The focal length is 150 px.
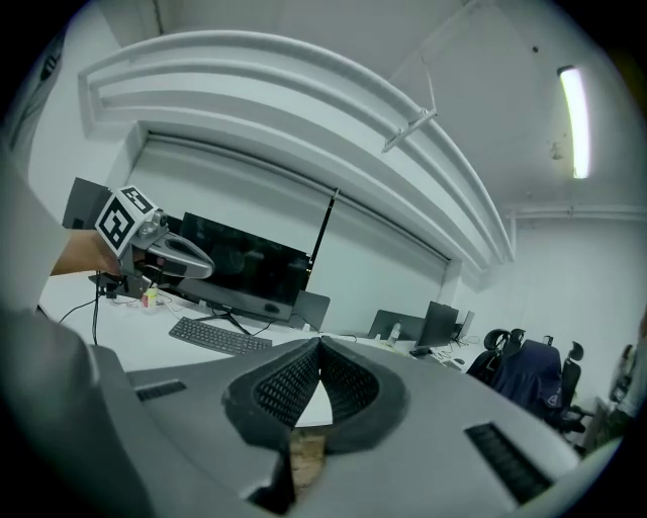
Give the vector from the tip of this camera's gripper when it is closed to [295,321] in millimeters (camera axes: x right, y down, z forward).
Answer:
(-159, 306, 771)

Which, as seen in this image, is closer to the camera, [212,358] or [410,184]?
[212,358]

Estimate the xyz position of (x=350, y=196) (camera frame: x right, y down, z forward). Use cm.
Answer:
(22.0, -53.0, 118.3)

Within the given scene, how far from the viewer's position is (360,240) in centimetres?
127.6

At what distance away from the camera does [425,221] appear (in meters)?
1.254

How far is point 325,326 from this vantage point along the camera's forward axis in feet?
4.020

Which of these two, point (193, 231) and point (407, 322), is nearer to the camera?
point (193, 231)

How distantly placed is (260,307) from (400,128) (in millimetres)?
1231

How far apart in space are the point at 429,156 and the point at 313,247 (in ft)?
3.377

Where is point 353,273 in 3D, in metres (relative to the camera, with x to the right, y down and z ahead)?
(0.253, 0.103, 1.273)

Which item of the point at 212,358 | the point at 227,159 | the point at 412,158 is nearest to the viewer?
the point at 212,358

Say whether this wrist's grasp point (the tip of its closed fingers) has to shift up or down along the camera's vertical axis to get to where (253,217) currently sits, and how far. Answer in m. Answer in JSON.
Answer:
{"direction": "up", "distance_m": 0.368}

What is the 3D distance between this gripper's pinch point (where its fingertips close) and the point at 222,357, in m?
0.582

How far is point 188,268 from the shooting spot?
18.0 centimetres

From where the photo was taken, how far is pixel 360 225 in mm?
1266

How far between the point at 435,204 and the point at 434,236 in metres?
0.325

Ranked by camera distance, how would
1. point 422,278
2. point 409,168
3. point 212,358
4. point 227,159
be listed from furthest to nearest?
point 422,278 > point 409,168 > point 227,159 > point 212,358

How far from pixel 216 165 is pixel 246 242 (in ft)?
2.626

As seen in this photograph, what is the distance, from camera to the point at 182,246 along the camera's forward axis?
0.219m

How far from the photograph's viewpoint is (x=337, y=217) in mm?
1197

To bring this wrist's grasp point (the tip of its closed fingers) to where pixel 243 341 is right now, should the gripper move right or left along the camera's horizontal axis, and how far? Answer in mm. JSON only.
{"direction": "left", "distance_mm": 334}

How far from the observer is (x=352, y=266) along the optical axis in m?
1.267

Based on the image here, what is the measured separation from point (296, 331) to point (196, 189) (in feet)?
3.940

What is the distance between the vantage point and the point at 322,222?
1.166 meters

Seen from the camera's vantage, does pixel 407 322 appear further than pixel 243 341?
Yes

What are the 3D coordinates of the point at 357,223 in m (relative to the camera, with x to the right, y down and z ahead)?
(0.288, -0.326, 1.255)

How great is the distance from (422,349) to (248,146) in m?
1.978
